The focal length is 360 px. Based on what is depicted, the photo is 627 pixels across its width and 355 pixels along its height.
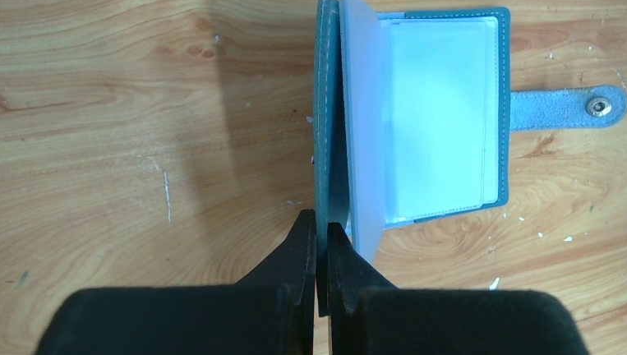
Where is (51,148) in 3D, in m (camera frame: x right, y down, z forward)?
(-0.101, -0.011, 0.139)

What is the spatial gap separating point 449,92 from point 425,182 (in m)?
0.05

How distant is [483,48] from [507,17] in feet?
0.07

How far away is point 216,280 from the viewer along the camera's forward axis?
168 millimetres

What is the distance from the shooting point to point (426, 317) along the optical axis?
0.108 ft

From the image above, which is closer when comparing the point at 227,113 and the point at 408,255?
the point at 227,113

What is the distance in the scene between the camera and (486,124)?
18.0 centimetres

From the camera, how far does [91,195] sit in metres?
0.15

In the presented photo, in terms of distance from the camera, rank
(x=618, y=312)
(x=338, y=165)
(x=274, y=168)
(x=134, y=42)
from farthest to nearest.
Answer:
(x=618, y=312), (x=274, y=168), (x=134, y=42), (x=338, y=165)

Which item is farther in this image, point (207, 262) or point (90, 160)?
point (207, 262)

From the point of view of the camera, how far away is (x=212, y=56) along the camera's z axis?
148mm

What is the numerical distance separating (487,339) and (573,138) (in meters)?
0.23

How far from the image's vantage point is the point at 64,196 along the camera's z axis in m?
0.14

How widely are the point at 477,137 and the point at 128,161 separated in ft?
0.54

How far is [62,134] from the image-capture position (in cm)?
13.9

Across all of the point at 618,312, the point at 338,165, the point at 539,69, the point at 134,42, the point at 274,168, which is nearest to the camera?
the point at 338,165

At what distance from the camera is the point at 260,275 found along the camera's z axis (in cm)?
8.8

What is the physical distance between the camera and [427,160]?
175 mm

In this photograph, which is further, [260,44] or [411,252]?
[411,252]

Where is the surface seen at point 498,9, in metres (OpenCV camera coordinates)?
(0.091, -0.083, 0.171)

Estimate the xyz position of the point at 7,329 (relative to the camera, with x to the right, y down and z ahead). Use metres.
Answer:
(-0.126, 0.063, 0.148)

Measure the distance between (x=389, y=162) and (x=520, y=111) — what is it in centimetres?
8.6

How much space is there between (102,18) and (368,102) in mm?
104
